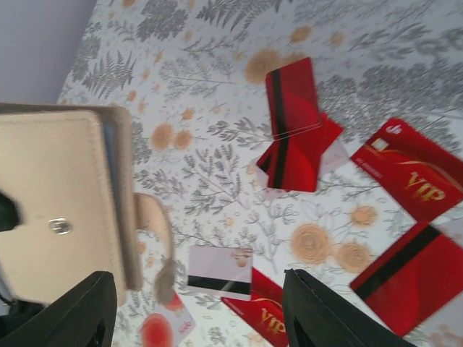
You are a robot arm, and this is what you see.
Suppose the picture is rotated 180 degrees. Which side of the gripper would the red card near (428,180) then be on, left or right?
left
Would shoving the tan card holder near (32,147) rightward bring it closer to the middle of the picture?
yes
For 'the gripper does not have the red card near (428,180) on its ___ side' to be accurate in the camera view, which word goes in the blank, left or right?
left
